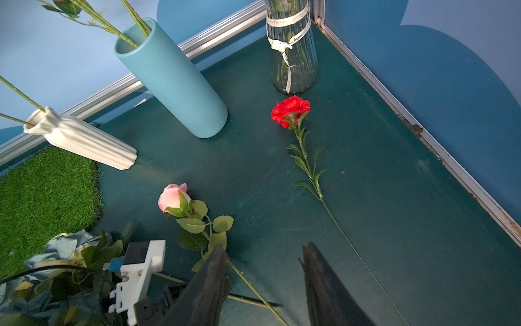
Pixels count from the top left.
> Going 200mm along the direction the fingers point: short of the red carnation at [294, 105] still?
yes
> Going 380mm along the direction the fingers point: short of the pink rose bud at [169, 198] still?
no
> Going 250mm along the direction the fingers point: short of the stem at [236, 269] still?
no
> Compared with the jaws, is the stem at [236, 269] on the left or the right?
That's left.
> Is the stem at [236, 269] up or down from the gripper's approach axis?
In the gripper's own frame, the vertical direction toward the stem at [236, 269] is down.
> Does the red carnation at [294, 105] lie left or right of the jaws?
Right, that's it.
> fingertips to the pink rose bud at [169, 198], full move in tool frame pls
In the end effector's own frame, reaching the pink rose bud at [169, 198] takes a move of 6.9in to the left, 5.4in down and 8.3in forward.
